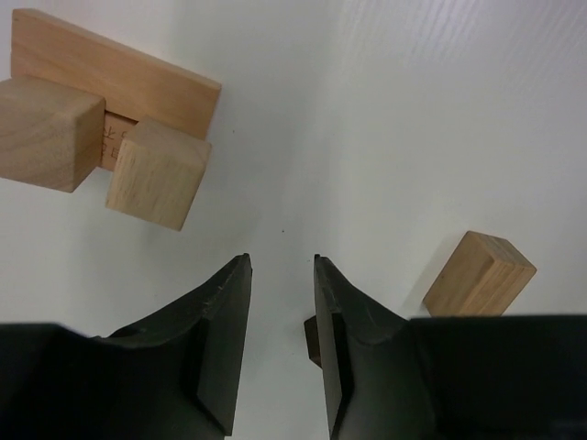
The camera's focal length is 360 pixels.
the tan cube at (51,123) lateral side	left
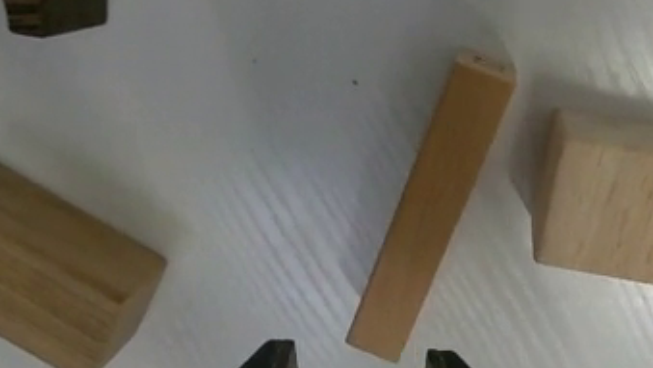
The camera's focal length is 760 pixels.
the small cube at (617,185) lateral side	right
